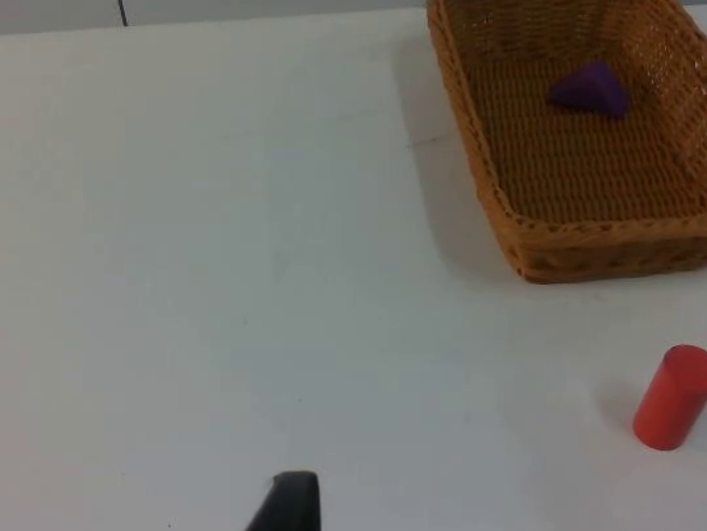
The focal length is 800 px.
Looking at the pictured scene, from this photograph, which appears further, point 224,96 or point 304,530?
point 224,96

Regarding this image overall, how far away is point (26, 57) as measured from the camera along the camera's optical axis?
718mm

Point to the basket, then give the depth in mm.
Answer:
(626, 233), 495 mm

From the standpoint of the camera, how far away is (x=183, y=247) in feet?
1.83

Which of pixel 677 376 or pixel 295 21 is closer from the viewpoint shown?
pixel 677 376

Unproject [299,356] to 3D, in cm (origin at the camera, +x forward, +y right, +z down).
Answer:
(49.5, -3.3, 5.6)

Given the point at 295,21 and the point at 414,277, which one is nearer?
the point at 414,277

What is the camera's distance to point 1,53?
72.2 cm

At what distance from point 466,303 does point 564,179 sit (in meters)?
0.14

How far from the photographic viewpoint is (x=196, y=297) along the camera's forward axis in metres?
0.53

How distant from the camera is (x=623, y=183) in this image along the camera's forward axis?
0.60m

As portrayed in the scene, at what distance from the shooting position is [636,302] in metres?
0.53

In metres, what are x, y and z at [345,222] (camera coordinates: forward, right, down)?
(0.579, -0.006, -0.031)

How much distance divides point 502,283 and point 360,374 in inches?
4.78

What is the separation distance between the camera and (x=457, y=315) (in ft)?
1.71

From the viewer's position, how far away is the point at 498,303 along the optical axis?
0.53 metres

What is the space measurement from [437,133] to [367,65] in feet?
0.36

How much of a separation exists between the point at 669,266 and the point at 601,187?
8.8 centimetres
